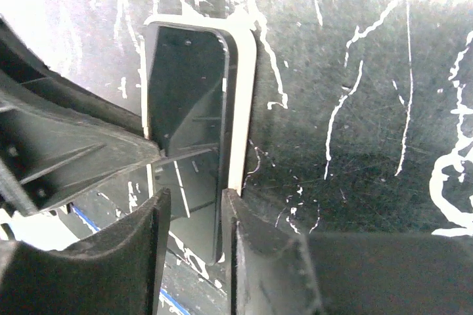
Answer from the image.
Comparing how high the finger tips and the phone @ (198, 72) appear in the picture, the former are lower.
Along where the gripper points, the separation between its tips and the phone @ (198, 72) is 0.049 m.
